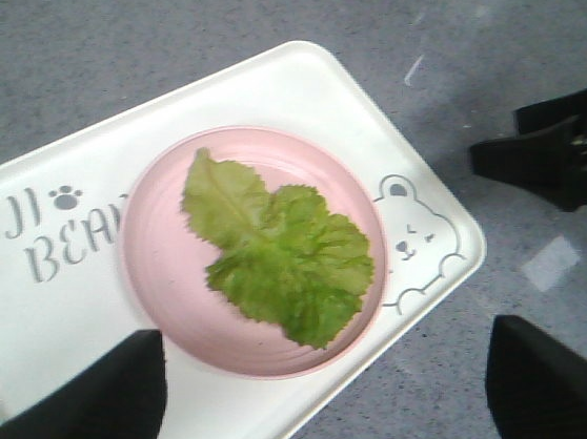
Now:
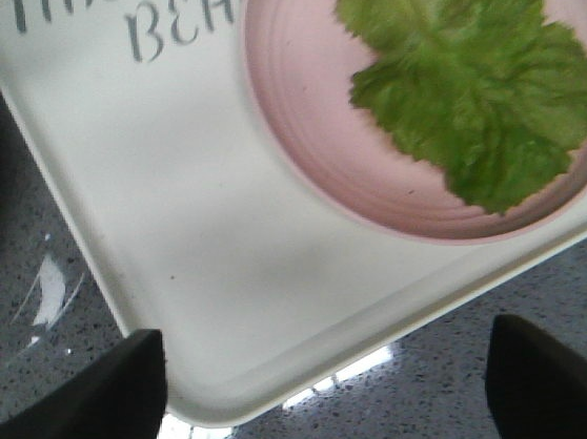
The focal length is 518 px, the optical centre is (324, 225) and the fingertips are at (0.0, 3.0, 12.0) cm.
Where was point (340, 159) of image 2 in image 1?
[204, 329]
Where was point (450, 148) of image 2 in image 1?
[280, 308]
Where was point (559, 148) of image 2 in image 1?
[352, 295]
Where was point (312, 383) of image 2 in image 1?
out of view
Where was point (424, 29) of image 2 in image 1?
[251, 230]
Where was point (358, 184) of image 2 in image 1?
[220, 346]
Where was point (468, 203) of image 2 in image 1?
[301, 344]
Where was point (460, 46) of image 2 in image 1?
[277, 238]
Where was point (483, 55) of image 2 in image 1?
[293, 241]
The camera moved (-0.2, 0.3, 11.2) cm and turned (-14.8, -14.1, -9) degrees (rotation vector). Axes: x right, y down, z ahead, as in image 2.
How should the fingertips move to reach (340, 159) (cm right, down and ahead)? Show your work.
Same point in image 1: (204, 329)
Lens distortion: small
With the camera's turn undone = (204, 329) rotated by (14.8, 14.1, 9) degrees = (331, 183)
Shift in y = 183 - 159 = 24 px
Pixels from centre = 183 - 225 = -42 px
Depth = (focal length · move down - pixels from centre · move ahead) / shift = (518 · 0.3 - (-42) · 11.2) / 24 = (155.4 - (-470.4)) / 24 = 625.8 / 24 = 26.1 cm
Right of the camera = (x - centre x) · depth / focal length = (340 - 324) · 26.1 / 518 = 0.8 cm
Down from the camera = (y - centre y) · depth / focal length = (159 - 225) · 26.1 / 518 = -3.3 cm
From the fingertips = (right, down, depth) - fingertips = (0.8, -3.3, 26.1) - (0.0, 3.0, 12.0) = (0.8, -6.3, 14.1) cm
Between the fingers? no
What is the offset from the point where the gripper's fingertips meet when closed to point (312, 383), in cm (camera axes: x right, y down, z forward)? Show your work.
Same point in image 1: out of view, so can't triangulate
Estimated depth ≈ 24.5 cm
Right of the camera = (x - centre x) · depth / focal length = (312 - 324) · 24.5 / 518 = -0.6 cm
Down from the camera = (y - centre y) · depth / focal length = (383 - 225) · 24.5 / 518 = 7.5 cm
From the fingertips = (right, down, depth) - fingertips = (-0.6, 7.5, 24.5) - (0.0, 3.0, 12.0) = (-0.6, 4.5, 12.5) cm
Between the fingers? no
